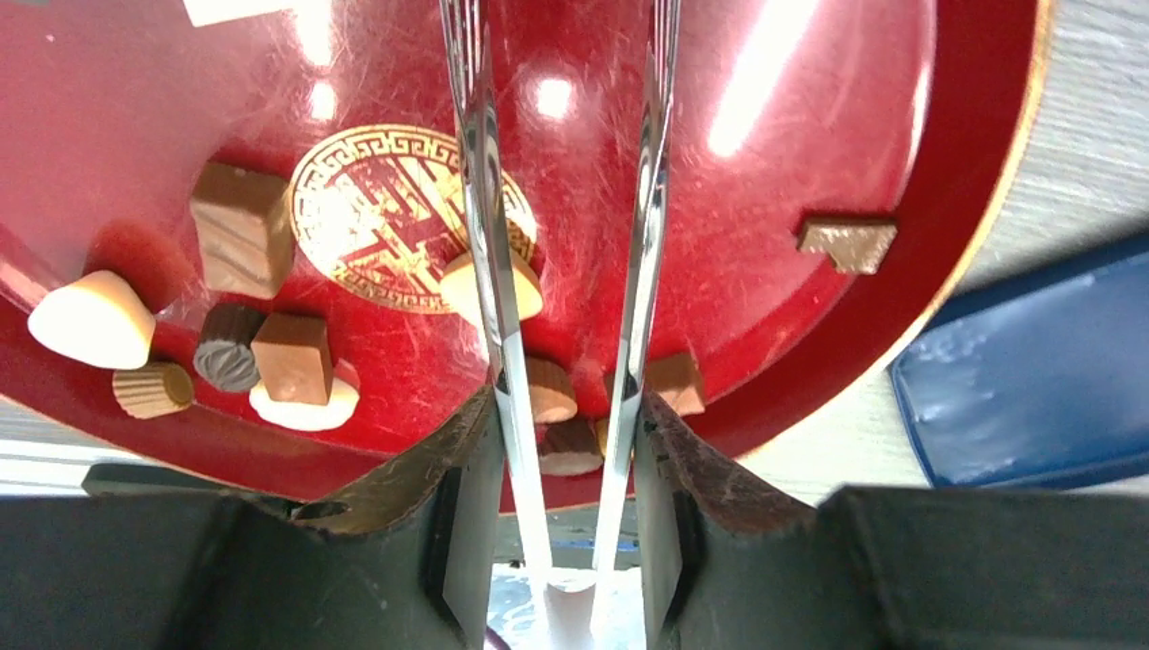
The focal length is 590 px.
Measured end to end, the chocolate at pixel (241, 215) is approximately 4 centimetres.
The distance from the camera to the red plate at pixel (855, 107) is 15 centimetres.
The red plate at pixel (855, 107) lies at a distance from the chocolate at pixel (241, 215) of about 16 centimetres.
